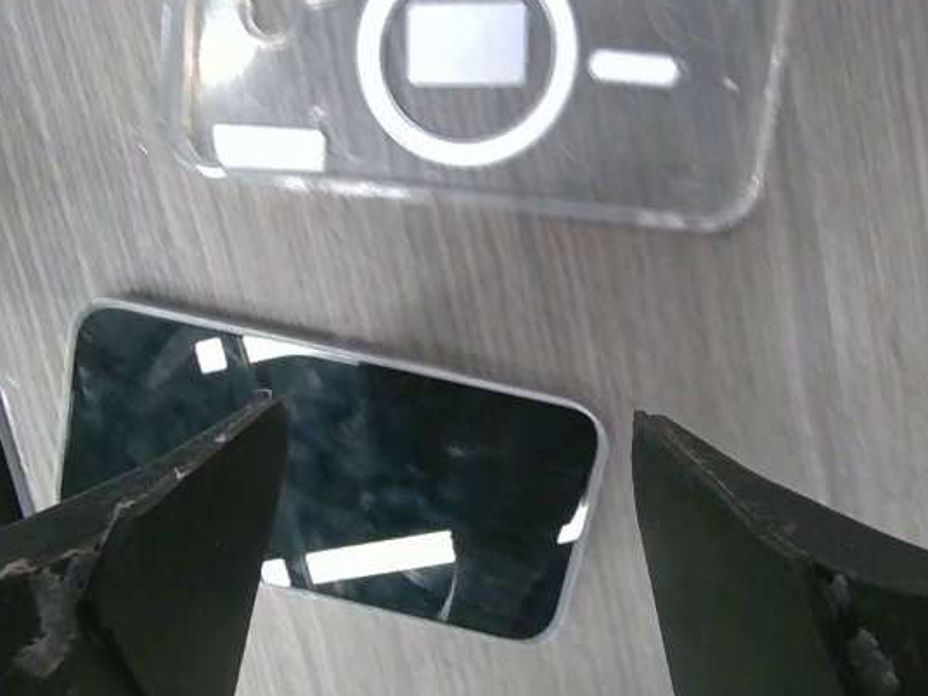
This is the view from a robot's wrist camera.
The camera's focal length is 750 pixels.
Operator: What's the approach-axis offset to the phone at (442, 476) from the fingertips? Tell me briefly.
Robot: Roughly 1.8 centimetres ahead of the tips.
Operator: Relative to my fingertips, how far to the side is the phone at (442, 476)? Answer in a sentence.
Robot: It comes to 0.4 centimetres left.
